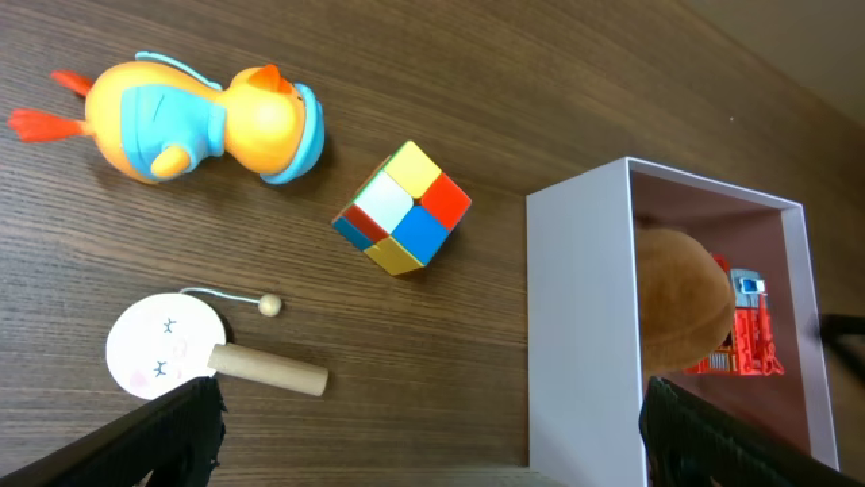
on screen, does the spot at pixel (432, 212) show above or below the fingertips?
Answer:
Above.
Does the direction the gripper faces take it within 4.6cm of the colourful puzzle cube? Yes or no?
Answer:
Yes.
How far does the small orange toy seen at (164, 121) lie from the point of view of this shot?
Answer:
Roughly 18.6cm.
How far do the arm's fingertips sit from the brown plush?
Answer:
Roughly 23.8cm.
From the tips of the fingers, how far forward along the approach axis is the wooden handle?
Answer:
Roughly 9.7cm.
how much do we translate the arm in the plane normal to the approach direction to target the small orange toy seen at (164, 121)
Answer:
11.5cm left, then 3.8cm up.
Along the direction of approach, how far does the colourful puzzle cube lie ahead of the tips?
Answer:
Roughly 13.8cm.
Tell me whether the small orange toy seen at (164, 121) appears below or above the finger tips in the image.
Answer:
Above.
